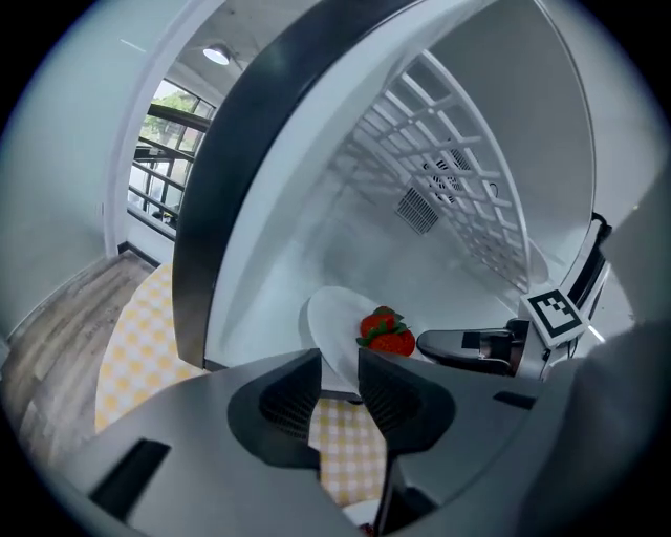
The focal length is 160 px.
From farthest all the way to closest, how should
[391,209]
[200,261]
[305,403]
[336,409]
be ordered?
1. [391,209]
2. [336,409]
3. [305,403]
4. [200,261]

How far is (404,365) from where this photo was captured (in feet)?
0.231

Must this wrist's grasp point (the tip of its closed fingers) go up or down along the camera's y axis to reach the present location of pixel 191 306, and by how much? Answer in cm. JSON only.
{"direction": "up", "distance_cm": 3.7}

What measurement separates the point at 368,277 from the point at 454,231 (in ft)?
0.679

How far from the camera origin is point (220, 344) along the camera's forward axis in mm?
79

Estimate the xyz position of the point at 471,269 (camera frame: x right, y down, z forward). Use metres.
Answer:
(0.297, -0.004, 0.290)

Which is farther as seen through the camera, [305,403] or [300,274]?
[300,274]

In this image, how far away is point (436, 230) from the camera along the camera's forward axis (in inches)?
11.26

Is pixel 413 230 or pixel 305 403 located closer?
pixel 305 403

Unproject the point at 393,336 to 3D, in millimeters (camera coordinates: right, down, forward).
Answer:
(47, 55, 123)

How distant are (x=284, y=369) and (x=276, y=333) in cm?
5.6

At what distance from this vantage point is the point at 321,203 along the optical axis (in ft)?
0.776

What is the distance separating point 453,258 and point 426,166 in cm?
25.4

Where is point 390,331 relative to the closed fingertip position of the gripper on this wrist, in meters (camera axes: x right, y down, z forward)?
(0.037, -0.001, 0.016)

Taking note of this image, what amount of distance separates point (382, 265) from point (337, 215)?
13.4cm

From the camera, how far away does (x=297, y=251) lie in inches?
10.01

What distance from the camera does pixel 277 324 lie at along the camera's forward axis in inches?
4.90

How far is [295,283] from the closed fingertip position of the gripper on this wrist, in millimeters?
100

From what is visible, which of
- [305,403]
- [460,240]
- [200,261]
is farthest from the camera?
[460,240]

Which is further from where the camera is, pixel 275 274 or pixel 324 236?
pixel 324 236

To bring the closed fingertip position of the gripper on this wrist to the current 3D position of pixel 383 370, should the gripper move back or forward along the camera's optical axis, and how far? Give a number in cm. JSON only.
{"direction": "back", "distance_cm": 3.7}

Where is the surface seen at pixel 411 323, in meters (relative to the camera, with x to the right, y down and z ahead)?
(0.163, 0.116, 0.318)

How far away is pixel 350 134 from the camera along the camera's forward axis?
0.185 m

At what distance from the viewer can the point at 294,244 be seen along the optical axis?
0.255 m

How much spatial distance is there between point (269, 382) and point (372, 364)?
0.186ft

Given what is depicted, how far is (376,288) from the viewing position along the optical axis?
330 mm

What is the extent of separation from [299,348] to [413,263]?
28.6cm
